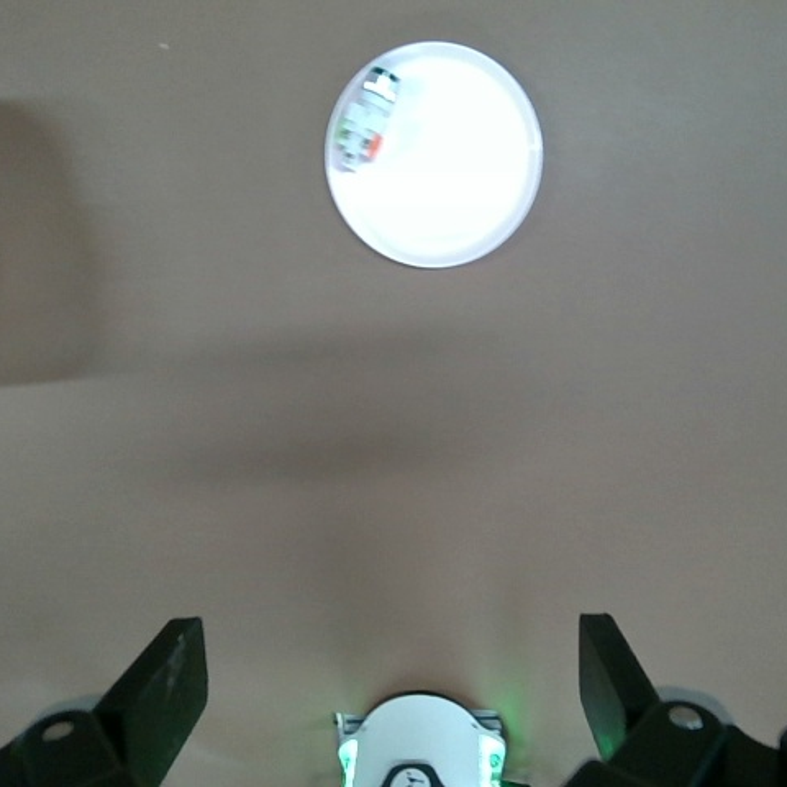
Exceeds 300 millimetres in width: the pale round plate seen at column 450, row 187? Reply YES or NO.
NO
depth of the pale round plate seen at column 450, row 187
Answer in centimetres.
~56.1 centimetres
